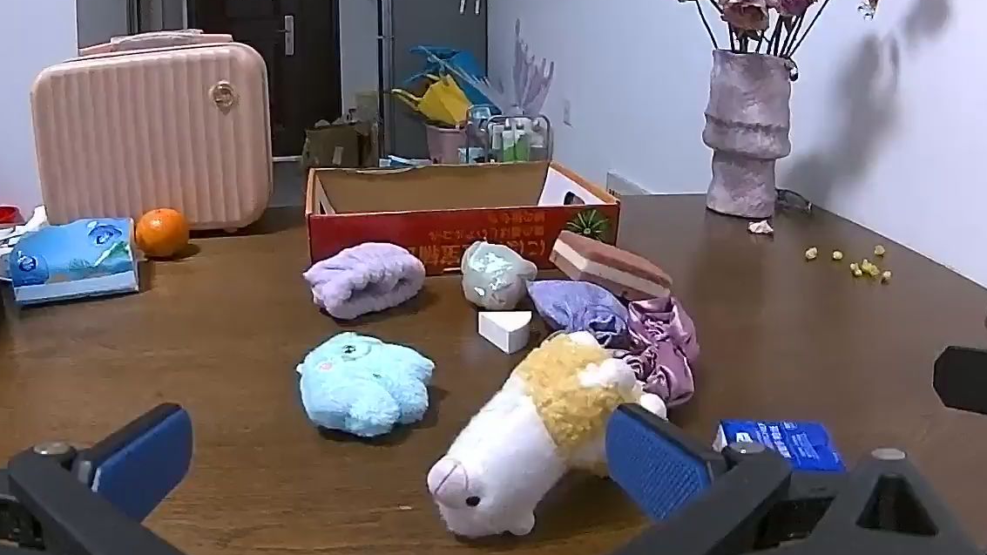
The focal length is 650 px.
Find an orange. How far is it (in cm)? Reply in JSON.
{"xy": [165, 230], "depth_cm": 71.6}
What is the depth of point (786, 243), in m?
0.76
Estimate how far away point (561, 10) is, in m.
2.19
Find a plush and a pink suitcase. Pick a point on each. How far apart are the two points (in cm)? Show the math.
Plush: at (362, 388), depth ≈ 40.4 cm
Pink suitcase: at (135, 131), depth ≈ 74.5 cm
Difference across the image ≈ 37.9 cm
Depth difference = 74.5 − 40.4 = 34.1 cm
Total distance = √(difference across the image² + depth difference²) = √(37.9² + 34.1²) = 51.0 cm
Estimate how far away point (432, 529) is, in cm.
32.3
